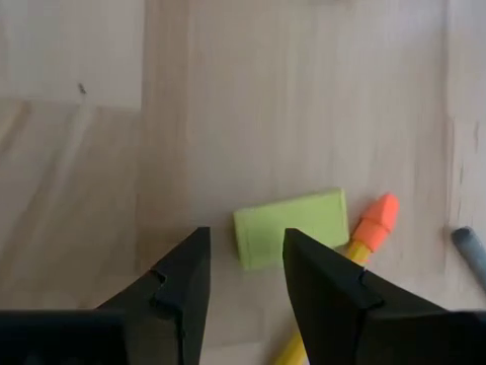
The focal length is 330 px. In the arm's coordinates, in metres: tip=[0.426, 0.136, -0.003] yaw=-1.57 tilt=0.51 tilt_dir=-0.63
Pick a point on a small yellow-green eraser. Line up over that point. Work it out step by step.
Small yellow-green eraser: pixel (313, 213)
Spot straight below the gripper: (248, 240)
Error right in the picture: about 0.026 m
Error up in the picture: about 0.009 m
Picture right, in the arm's axes = (cos(yaw), sin(yaw)) = (cos(-1.57), sin(-1.57)) = (0.001, -1.000)
Picture up, in the arm's axes = (-sin(yaw), cos(yaw)) = (1.000, 0.001)
Move = error right * picture right + error up * picture up = 0.026 * (0.001, -1.000) + 0.009 * (1.000, 0.001) = (0.009, -0.026) m
Target = tip + move = (0.426, 0.136) + (0.009, -0.026) = (0.435, 0.110) m
Distance to move = sqrt(0.009^2 + (-0.026)^2) = 0.028 m
Already lined up (within 0.02 m)? 0.028 >= 0.02, so no
